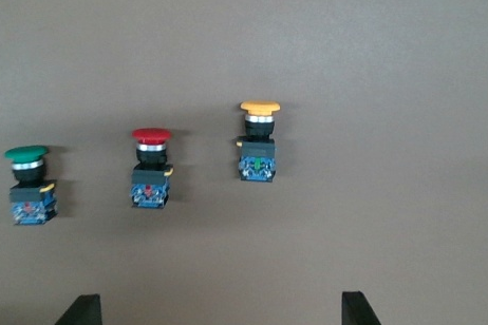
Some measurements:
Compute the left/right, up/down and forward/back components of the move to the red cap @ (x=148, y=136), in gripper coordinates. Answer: 8.5 cm left, 4.6 cm up and 24.4 cm forward.
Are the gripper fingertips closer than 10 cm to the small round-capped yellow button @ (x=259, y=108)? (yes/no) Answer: No.
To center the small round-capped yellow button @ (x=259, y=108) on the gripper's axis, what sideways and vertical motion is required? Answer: 2.4 cm right and 7.4 cm up.
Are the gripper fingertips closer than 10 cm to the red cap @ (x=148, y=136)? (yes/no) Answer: No.
